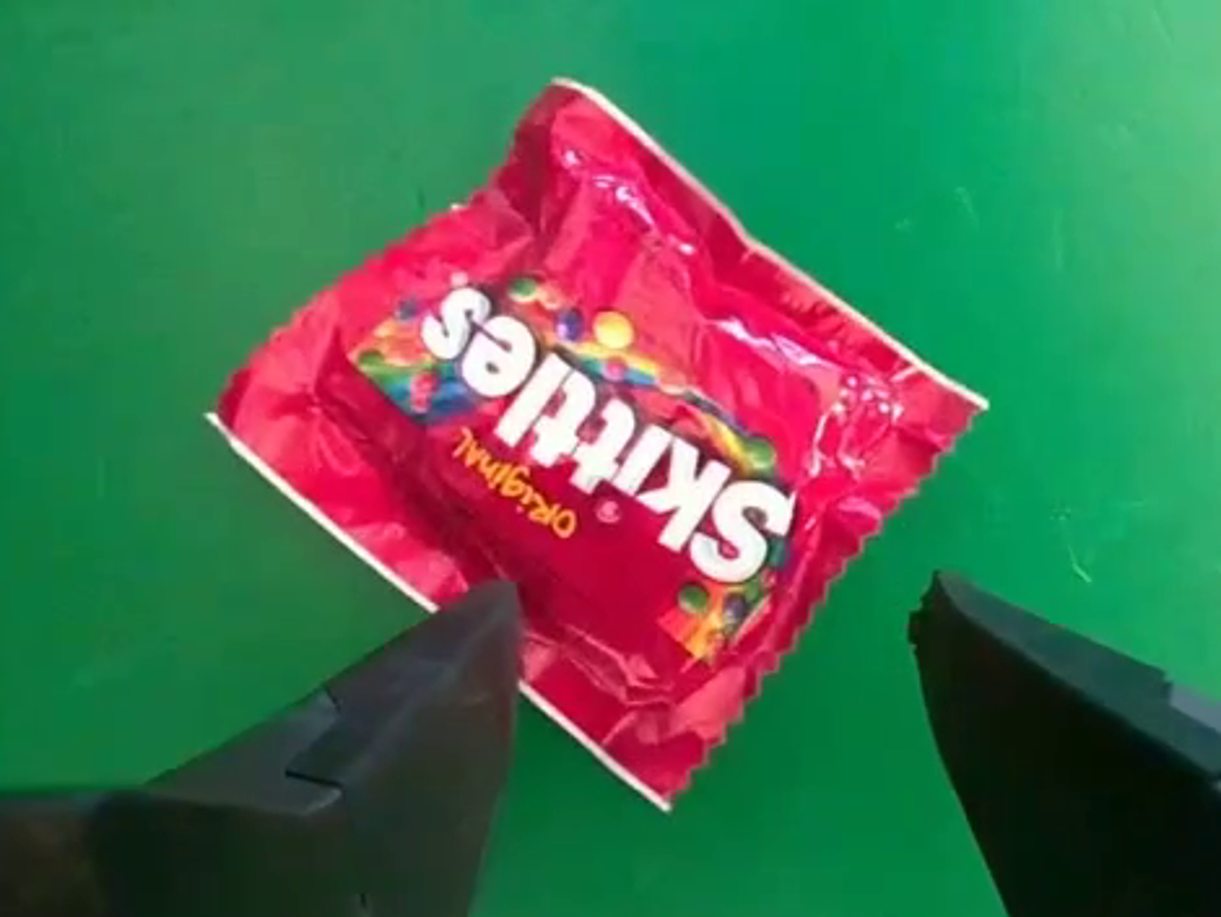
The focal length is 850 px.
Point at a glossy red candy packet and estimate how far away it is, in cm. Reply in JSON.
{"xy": [572, 406], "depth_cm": 11.4}
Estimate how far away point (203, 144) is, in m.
0.126
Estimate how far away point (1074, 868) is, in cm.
7.3
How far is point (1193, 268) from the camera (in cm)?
13.6
